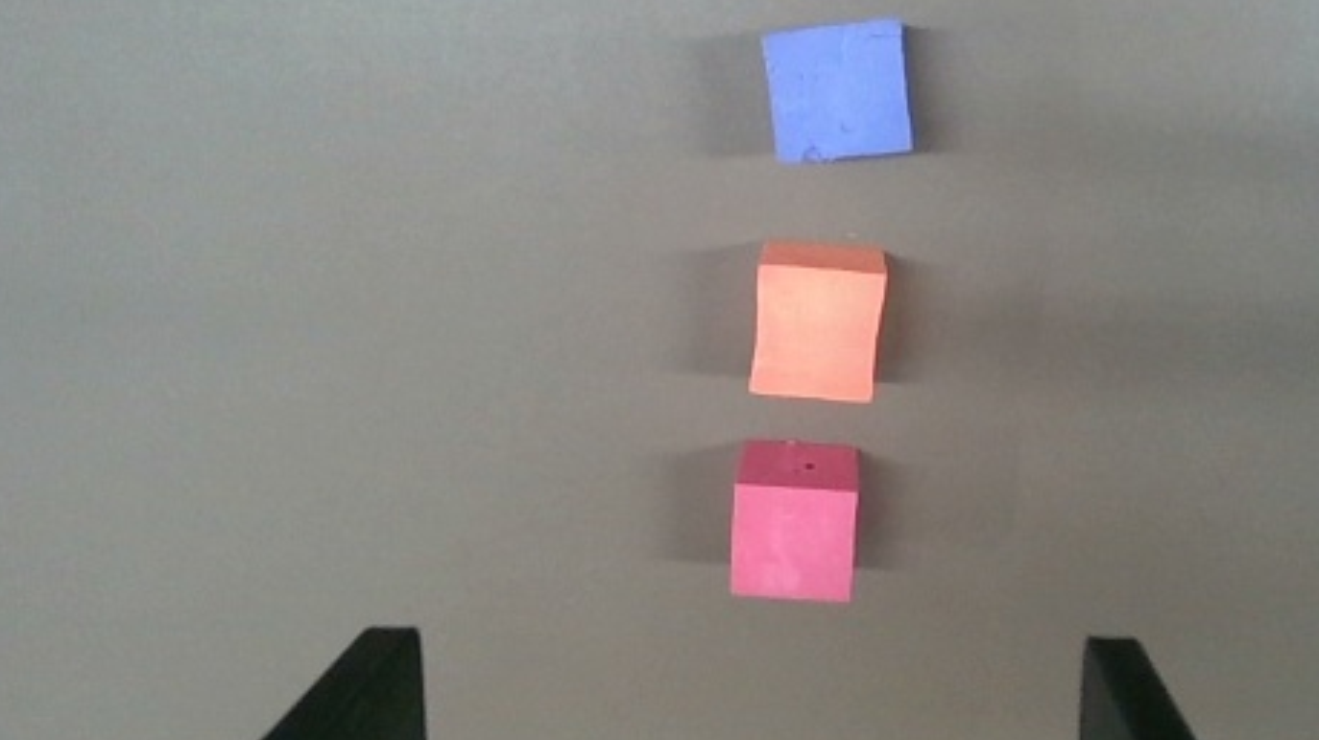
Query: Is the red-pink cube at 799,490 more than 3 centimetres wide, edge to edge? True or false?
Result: true
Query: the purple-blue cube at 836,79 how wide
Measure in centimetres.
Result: Something like 6.1 centimetres.
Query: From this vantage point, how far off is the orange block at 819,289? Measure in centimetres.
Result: 52.0 centimetres from the camera.
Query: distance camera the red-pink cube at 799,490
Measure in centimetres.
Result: Its depth is about 54.1 centimetres.
